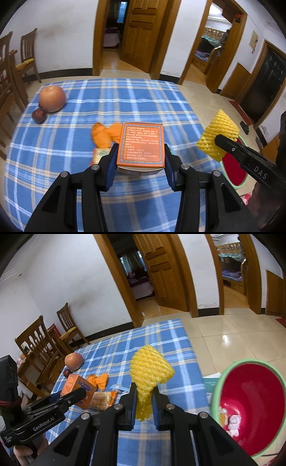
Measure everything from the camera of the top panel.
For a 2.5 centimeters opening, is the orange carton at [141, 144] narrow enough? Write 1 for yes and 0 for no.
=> 0
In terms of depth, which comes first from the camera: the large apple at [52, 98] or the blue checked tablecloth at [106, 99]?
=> the large apple
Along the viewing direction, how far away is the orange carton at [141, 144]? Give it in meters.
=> about 0.102 meters
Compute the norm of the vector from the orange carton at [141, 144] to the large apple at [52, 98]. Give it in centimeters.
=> about 23.9 centimeters
